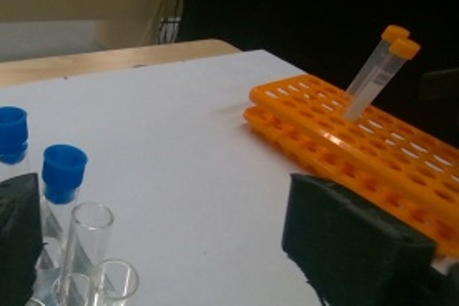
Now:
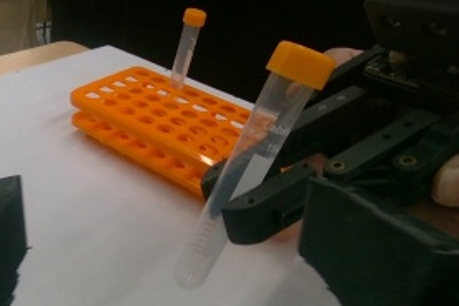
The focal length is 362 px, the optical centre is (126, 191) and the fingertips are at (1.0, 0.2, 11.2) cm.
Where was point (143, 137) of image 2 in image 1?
[322, 141]
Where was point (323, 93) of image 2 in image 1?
out of view
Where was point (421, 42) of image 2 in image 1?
out of view
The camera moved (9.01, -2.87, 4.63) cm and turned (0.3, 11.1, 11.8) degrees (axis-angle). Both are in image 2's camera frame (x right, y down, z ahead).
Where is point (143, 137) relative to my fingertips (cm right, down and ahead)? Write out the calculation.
In image 1: (322, 141)
Lens distortion: small
Corrected for the turn = (322, 141) rotated by (-0.3, -11.1, -11.8) degrees = (227, 117)
Shift in x = 227 − 143 = 84 px
Pixels from centre = 227 − 126 = 101 px
Depth = (focal length × move right − pixels from centre × move ahead) ÷ shift = (362 × 9.01 − 101 × 4.63) ÷ 84 = (3261.62 − 467.63) ÷ 84 = 2793.99 ÷ 84 = 33.3 cm
Right of the camera = (x − centre x) × depth ÷ focal length = (143 − 126) × 33.3 ÷ 362 = 1.6 cm
Down from the camera = (y − centre y) × depth ÷ focal length = (137 − 191) × 33.3 ÷ 362 = -5.0 cm
Offset = (right, down, depth) − fingertips = (1.6, -5.0, 33.3) − (1.0, 0.2, 11.2) = (0.6, -5.2, 22.1) cm
Between the fingers? no
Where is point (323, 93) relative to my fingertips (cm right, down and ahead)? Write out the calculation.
In image 1: out of view, so can't triangulate
Depth ≈ 17.9 cm
Right of the camera = (x − centre x) × depth ÷ focal length = (323 − 126) × 17.9 ÷ 362 = 9.7 cm
Down from the camera = (y − centre y) × depth ÷ focal length = (93 − 191) × 17.9 ÷ 362 = -4.8 cm
Offset = (right, down, depth) − fingertips = (9.7, -4.8, 17.9) − (1.0, 0.2, 11.2) = (8.7, -5.0, 6.7) cm
Between the fingers? no
